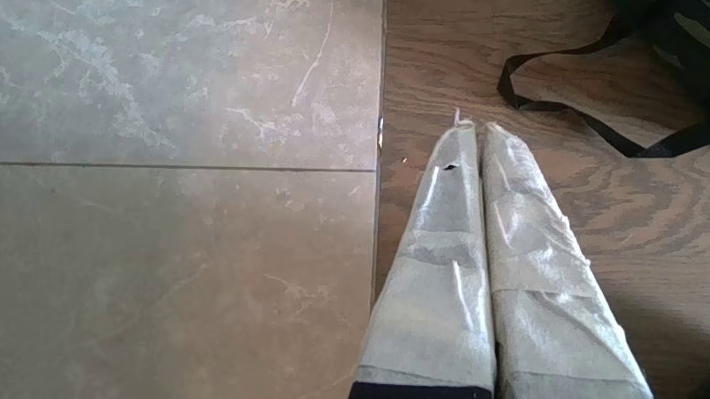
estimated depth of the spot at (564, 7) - 659 mm
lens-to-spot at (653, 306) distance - 601 mm
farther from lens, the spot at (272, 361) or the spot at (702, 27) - The spot at (272, 361)
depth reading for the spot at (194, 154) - 695 mm
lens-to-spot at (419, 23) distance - 682 mm
